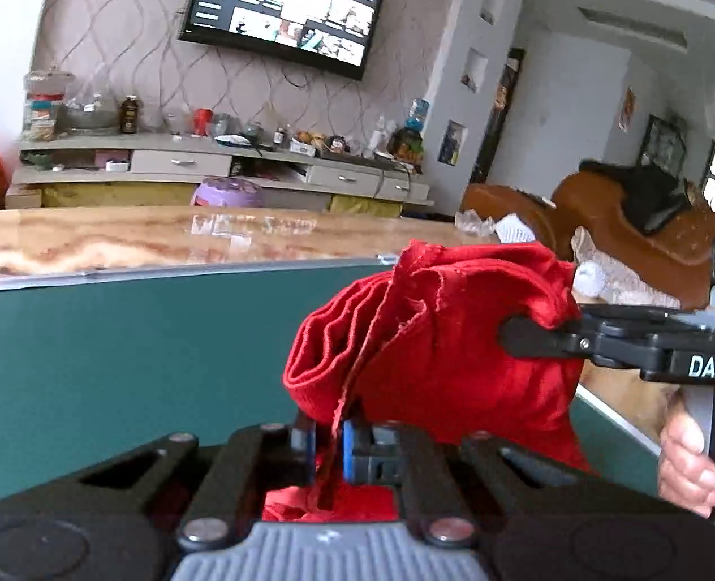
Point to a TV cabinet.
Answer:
[212, 162]

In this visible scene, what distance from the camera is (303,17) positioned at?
1.90m

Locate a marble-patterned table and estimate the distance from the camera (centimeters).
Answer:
(43, 246), 38.6 centimeters

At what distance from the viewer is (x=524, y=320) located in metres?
0.20

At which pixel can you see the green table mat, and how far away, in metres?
[71, 365], 0.240 metres

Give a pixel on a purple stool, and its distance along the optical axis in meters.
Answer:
[227, 194], 1.538 meters

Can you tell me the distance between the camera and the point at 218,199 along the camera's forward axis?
61.12 inches

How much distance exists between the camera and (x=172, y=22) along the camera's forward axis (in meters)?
1.62

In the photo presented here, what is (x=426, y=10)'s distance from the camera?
2410 mm

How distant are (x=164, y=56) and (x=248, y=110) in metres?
0.57

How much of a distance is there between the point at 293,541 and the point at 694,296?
2.10 metres

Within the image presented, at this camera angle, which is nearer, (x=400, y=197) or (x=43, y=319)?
(x=43, y=319)

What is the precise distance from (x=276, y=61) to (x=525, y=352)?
7.689 ft

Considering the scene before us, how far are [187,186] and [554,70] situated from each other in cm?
364.9

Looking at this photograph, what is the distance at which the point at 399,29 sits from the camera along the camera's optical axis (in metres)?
2.38

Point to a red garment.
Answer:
[444,354]

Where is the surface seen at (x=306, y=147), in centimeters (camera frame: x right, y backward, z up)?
(-26.7, -219.1, 77.4)

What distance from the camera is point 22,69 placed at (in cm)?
123.1

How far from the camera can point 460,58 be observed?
2775 mm

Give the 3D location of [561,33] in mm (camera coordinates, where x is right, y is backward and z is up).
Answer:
(2084, -3292, 2577)

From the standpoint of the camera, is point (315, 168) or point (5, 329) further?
point (315, 168)
